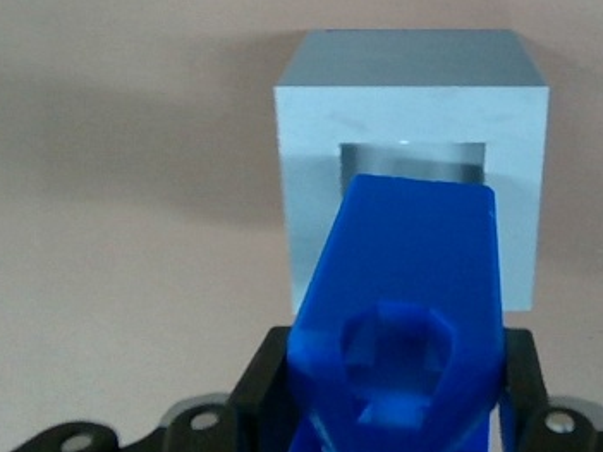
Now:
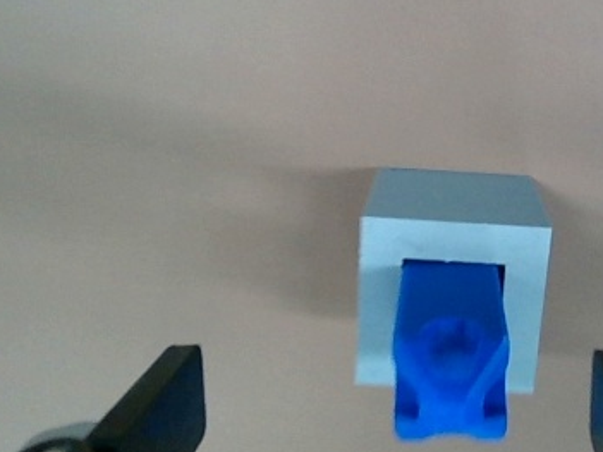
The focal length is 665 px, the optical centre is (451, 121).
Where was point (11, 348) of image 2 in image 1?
out of view
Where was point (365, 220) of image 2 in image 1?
[282, 91]
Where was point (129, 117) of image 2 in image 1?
out of view
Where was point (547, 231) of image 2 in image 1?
[542, 92]
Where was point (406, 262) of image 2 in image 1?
[345, 154]
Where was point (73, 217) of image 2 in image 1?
out of view
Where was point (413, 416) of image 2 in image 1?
moved
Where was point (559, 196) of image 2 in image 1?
[553, 57]
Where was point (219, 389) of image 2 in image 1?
[133, 323]
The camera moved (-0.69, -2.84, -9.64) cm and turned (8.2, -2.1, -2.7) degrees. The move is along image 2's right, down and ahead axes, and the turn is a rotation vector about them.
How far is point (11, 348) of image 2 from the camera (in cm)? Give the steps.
In image 1: out of view, so can't triangulate
Depth ≈ 40.8 cm
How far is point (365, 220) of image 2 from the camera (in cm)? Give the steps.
In image 1: (282, 91)
Lens distortion: small
With the camera's turn undone = (282, 91) rotated by (-8.2, 2.1, 2.7) degrees = (307, 179)
Parallax in x = 307 − 365 = -58 px
Pixels from centre = 307 − 451 = -144 px
Depth = (focal length × move right − pixels from centre × move ahead) / parallax = (665 × (-0.69) − (-144) × (-9.64)) / (-58) = (-458.85 − 1388.16) / (-58) = -1847.01 / (-58) = 31.8 cm
